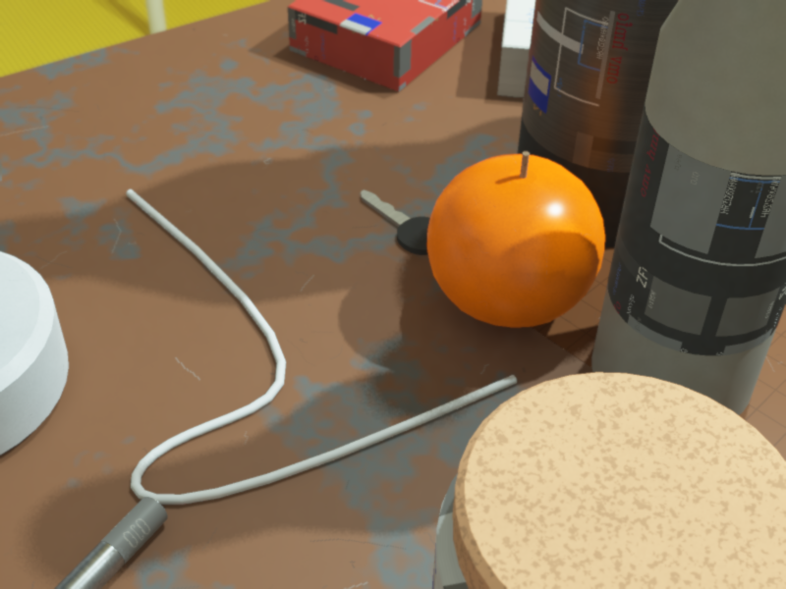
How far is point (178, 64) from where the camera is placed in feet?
1.844

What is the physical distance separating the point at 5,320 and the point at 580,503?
0.223 metres

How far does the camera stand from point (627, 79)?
406mm

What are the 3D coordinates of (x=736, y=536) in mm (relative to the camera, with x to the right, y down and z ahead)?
(75, 53, 238)

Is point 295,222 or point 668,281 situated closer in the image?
point 668,281

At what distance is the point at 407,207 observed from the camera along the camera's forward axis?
0.481 m

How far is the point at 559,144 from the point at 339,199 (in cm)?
10.3

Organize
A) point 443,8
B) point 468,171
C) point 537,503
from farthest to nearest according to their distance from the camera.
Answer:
point 443,8
point 468,171
point 537,503

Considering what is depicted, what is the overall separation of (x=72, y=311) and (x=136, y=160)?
100 mm

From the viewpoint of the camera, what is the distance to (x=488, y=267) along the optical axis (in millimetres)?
388

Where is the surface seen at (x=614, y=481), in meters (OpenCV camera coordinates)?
(0.050, 0.042, 0.248)

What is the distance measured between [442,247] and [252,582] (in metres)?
0.137

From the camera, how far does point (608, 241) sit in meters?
0.460

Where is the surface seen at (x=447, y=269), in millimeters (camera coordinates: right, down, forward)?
(20, -9, 401)

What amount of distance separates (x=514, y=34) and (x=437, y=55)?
1.95 inches

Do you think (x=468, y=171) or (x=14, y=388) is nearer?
(x=14, y=388)

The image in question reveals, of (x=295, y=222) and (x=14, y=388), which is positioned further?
(x=295, y=222)

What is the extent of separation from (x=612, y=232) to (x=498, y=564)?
9.85 inches

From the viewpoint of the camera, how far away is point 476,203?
1.287 feet

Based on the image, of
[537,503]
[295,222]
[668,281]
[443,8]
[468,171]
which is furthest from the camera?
[443,8]

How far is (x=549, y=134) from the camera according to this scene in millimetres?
440

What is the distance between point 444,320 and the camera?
43.0cm

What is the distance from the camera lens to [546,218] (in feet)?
1.268
